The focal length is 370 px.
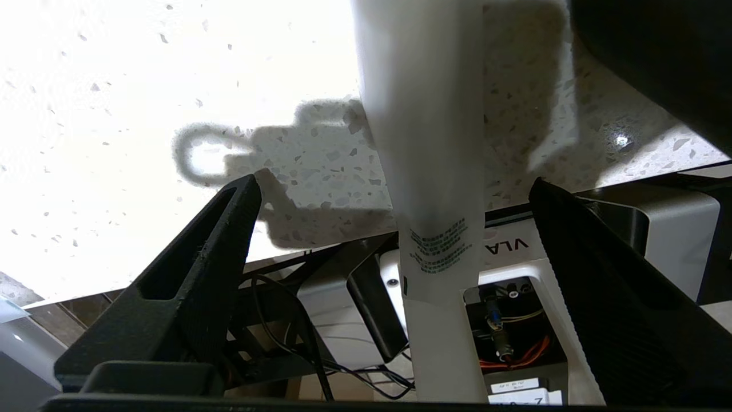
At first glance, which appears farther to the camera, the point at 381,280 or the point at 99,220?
the point at 381,280

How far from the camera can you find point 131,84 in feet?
0.380

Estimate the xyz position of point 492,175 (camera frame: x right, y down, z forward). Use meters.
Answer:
(0.045, -0.013, 0.132)

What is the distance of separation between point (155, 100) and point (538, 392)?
448 millimetres

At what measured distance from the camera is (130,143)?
0.128 meters

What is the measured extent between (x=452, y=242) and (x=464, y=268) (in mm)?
17

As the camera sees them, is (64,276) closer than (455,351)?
Yes

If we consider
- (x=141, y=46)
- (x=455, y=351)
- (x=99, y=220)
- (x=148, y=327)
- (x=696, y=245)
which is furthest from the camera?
(x=696, y=245)

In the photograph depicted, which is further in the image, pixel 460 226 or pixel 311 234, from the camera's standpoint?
pixel 311 234

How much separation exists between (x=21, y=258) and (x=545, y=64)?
21.9 centimetres

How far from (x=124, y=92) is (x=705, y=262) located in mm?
437

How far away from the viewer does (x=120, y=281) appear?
0.553 feet

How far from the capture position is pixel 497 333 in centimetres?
38.1

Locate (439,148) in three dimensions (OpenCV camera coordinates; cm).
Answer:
(2.3, -1.9, 11.5)

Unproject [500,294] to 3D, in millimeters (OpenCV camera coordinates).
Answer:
(141, 88, 388)

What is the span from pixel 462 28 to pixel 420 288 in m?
0.090

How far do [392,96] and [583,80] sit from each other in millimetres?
58

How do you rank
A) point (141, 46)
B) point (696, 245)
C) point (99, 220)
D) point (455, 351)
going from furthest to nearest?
1. point (696, 245)
2. point (455, 351)
3. point (99, 220)
4. point (141, 46)

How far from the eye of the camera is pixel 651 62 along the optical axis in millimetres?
73

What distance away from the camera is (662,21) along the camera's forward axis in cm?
6.6

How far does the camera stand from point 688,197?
0.292 metres

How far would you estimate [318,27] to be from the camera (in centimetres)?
10.5

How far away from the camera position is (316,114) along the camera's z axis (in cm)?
12.0
